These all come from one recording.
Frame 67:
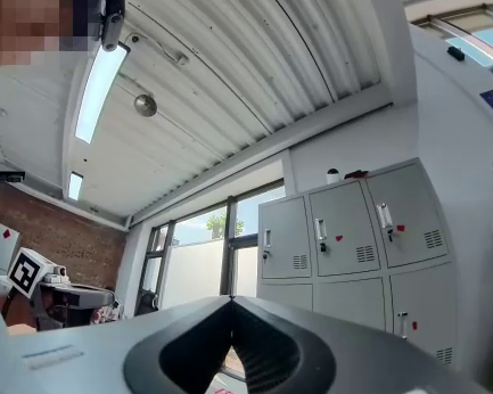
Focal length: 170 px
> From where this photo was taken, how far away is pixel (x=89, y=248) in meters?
Approximately 3.22 m
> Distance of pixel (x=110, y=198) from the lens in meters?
Approximately 3.18 m
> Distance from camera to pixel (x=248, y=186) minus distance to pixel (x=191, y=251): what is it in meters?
Approximately -0.39 m
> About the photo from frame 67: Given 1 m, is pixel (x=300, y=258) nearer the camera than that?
Yes
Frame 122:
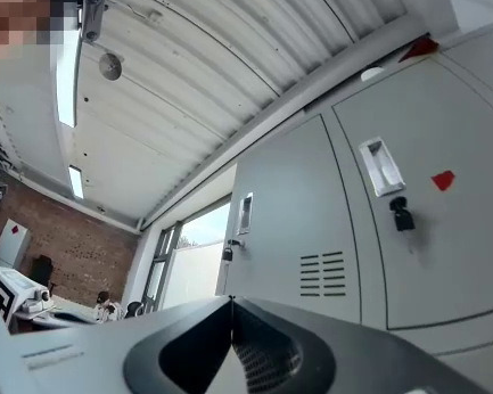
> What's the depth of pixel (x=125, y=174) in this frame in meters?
Approximately 2.43 m
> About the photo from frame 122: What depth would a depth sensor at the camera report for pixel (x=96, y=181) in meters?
Approximately 2.63 m
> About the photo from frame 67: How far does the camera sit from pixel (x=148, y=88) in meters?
Approximately 1.35 m
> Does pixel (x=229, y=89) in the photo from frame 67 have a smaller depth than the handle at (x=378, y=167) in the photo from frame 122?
No
